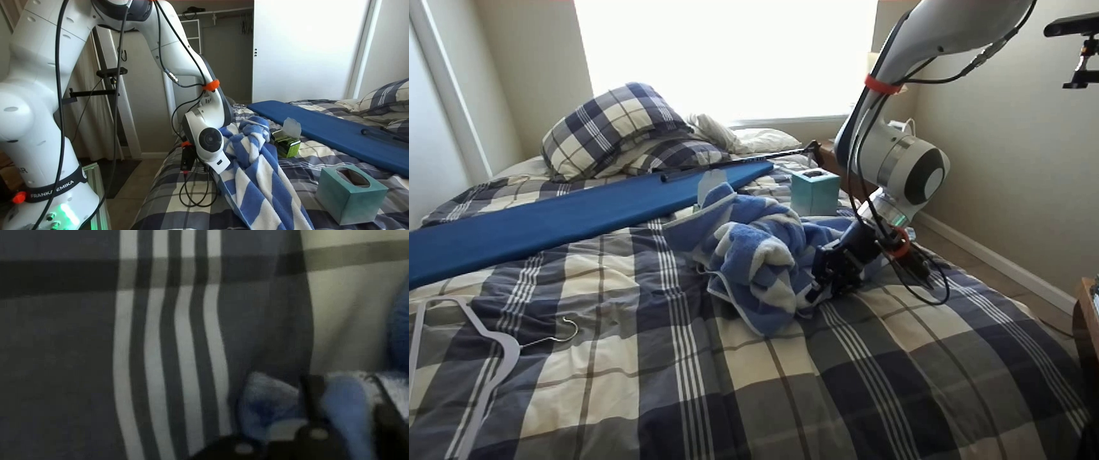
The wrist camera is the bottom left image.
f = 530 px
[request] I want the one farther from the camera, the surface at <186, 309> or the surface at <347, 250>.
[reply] surface at <347, 250>
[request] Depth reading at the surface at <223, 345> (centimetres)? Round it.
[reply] 17
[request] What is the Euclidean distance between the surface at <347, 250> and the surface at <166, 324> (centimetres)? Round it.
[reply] 9
